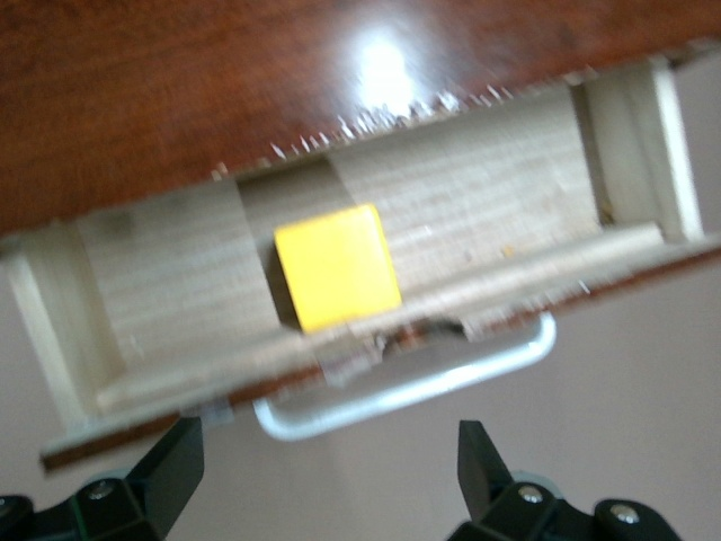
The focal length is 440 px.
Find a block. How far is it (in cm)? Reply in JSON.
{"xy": [336, 267], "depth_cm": 20.7}
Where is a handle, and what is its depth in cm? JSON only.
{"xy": [417, 378], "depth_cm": 24.0}
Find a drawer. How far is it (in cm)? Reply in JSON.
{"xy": [169, 282], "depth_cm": 24.1}
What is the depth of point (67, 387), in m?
0.19
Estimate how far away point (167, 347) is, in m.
0.24
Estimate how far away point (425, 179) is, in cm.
25.4
